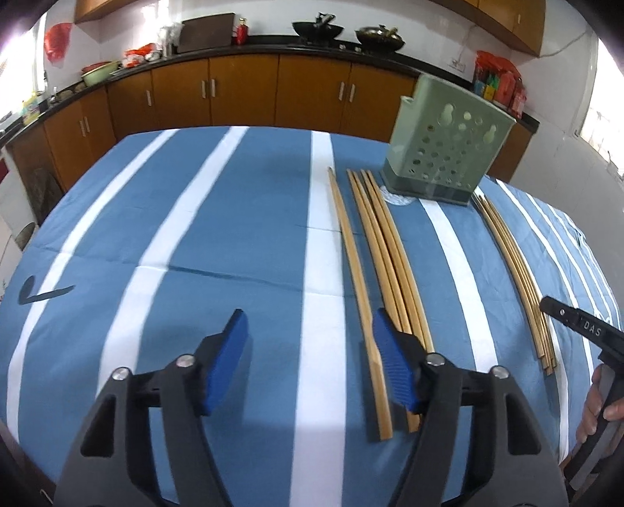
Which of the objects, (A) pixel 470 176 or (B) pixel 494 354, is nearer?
(B) pixel 494 354

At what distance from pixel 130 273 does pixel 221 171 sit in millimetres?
152

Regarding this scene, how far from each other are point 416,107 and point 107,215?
33.0cm

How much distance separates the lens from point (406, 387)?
0.070m

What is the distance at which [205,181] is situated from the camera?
0.228 m

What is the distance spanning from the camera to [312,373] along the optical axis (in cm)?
12.5

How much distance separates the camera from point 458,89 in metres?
0.150

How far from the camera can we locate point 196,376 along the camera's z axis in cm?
6.7

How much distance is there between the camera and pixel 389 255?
18.5cm

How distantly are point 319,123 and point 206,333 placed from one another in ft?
4.341

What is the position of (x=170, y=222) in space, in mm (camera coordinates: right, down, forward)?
(-125, -29, 185)

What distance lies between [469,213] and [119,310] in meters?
0.375

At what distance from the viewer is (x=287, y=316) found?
5.75 inches

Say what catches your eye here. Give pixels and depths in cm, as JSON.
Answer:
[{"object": "table", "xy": [242, 218], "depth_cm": 19.8}, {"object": "green perforated utensil holder", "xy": [444, 151], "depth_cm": 21.0}]

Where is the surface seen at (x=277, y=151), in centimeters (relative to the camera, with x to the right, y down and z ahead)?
(-4.3, -13.3, 28.6)

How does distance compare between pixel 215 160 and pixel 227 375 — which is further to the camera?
pixel 215 160

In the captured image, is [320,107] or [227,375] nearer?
[227,375]

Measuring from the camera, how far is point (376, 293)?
0.166 m
